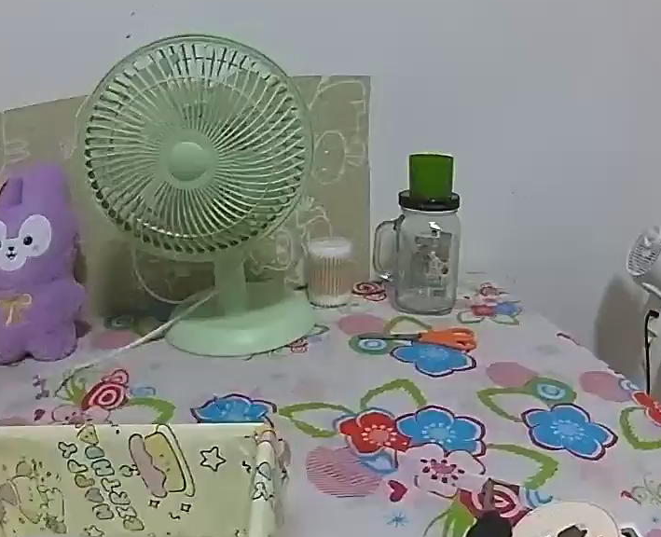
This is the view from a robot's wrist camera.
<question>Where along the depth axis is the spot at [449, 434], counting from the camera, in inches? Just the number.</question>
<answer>17.5</answer>
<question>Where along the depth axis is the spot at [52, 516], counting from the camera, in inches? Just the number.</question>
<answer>11.7</answer>
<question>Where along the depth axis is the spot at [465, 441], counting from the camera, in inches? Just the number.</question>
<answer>17.1</answer>
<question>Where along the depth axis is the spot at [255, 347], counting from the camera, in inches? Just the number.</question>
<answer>23.4</answer>
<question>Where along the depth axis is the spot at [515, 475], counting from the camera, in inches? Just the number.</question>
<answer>15.4</answer>
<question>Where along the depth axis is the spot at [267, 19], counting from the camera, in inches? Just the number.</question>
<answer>26.2</answer>
